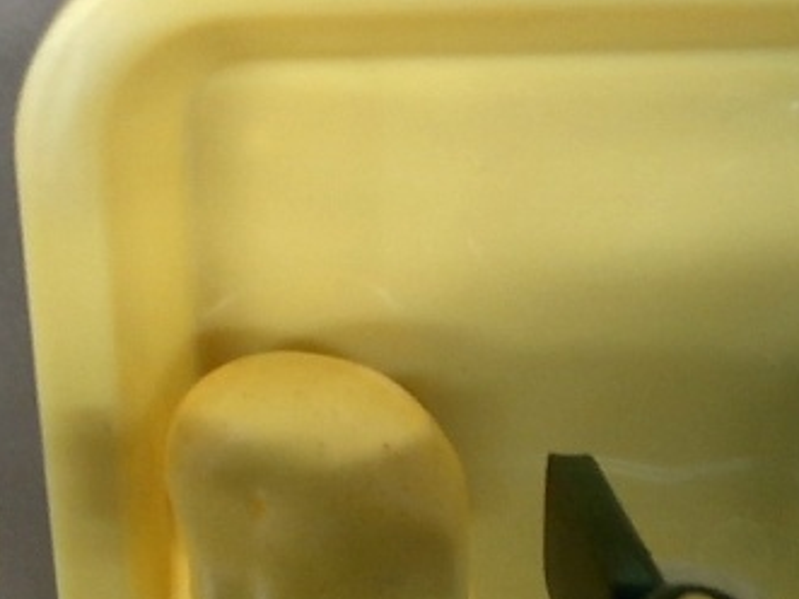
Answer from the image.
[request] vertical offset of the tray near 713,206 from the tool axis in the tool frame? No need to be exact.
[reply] 5 centimeters up
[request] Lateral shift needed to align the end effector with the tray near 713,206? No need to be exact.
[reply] 9 centimeters right
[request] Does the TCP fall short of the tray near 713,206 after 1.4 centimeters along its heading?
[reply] yes
